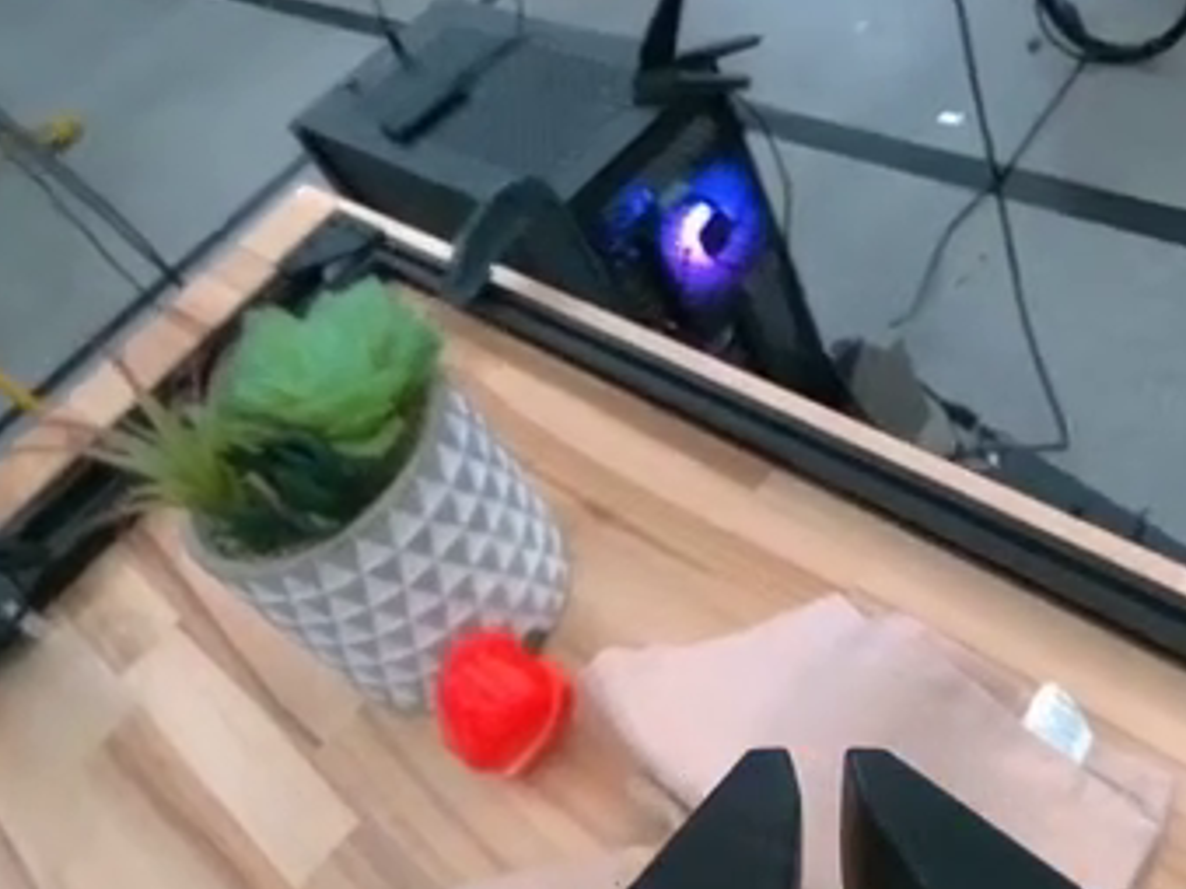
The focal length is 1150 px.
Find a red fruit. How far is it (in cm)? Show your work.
Pixel: (502, 701)
Edge pixels: (444, 647), (548, 751)
Apparent size = √((548 - 444)² + (751 - 647)²) = 147 px
Actual size ≈ 6.4 cm
Depth = focal length · actual size / apparent size = 1150 · 6.4 / 147 = 50.1 cm
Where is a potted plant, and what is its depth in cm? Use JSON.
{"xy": [334, 453], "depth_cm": 44.7}
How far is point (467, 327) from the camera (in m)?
0.717
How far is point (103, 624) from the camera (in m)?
0.674
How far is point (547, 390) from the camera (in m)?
0.658
